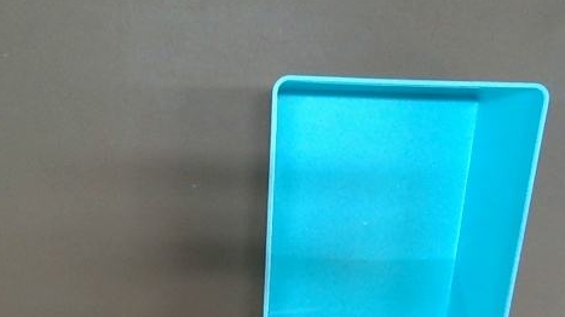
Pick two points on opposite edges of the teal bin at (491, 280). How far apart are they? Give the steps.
Actual span: about 25.5 cm
Edges: (266, 236), (522, 247)
Span in pixels = sqrt((522 - 266)^2 + (247 - 236)^2) = 256 px
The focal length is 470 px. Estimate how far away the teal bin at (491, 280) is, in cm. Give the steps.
Depth = focal length * actual span / span in pixels = 470 * 25.5 / 256 = 46.8 cm
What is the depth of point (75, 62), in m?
0.49
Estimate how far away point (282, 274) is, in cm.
54.9
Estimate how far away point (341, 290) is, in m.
0.56
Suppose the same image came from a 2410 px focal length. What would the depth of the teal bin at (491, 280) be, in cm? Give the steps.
Depth = focal length * actual span / span in pixels = 2410 * 25.5 / 256 = 240.1 cm
